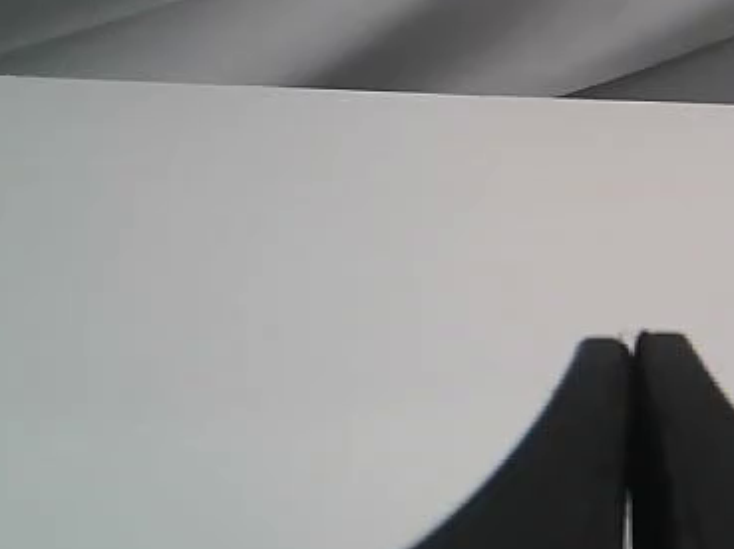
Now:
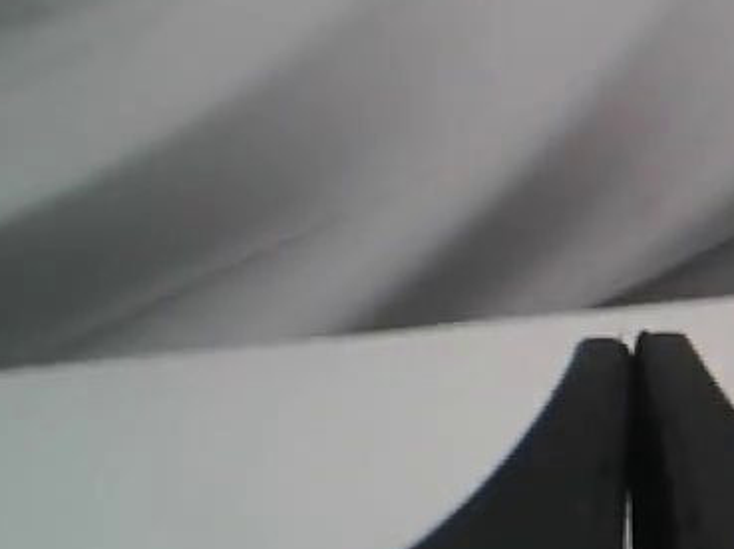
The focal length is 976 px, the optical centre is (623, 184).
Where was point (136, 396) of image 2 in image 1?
[73, 116]
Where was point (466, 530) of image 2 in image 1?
on the gripper
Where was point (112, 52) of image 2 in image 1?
out of view
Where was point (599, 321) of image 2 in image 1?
[559, 108]
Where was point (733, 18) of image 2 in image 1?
out of view
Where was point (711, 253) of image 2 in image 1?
[675, 62]
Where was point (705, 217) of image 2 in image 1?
[674, 25]
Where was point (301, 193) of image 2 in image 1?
out of view
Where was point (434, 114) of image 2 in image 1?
out of view
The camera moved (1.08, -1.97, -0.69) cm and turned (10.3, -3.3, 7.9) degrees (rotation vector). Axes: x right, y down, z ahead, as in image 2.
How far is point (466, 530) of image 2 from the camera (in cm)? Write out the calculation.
In image 1: it moves with the camera, so can't triangulate
Estimated depth ~ 7.3 cm
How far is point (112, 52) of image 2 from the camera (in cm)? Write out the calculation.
In image 1: out of view, so can't triangulate
Estimated depth ~ 69.4 cm
